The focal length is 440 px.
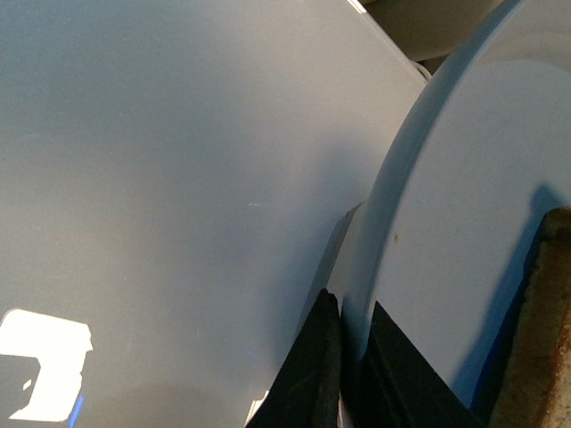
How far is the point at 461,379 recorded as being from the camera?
132 mm

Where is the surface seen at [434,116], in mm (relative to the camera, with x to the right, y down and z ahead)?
(29, -19, 85)

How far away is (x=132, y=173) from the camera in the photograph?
1.182 feet

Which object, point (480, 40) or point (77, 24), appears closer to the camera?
point (480, 40)

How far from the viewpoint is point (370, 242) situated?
0.289 feet

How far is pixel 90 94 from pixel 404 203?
321 mm

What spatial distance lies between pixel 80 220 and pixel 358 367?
0.999ft

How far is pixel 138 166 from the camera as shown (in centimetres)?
36.4

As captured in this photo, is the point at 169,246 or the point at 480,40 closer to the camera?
the point at 480,40

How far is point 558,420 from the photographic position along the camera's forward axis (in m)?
0.123

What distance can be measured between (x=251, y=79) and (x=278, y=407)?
1.317 ft

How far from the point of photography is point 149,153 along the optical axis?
14.56 inches

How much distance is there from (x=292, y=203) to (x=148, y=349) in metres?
0.197

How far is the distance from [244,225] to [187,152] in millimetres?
87

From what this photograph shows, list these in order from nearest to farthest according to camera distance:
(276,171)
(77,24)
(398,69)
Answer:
(77,24) < (276,171) < (398,69)

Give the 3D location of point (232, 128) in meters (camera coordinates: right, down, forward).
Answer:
(-0.050, -0.081, 0.420)

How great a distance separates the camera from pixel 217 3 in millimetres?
410

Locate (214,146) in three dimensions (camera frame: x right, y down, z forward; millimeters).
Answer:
(-65, -62, 408)

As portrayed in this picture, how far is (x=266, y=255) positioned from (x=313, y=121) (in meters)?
0.157

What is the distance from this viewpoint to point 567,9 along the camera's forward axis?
126mm

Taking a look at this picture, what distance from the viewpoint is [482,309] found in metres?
0.134

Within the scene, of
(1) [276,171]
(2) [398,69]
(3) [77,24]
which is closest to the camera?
(3) [77,24]

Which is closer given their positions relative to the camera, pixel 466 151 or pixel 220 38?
pixel 466 151
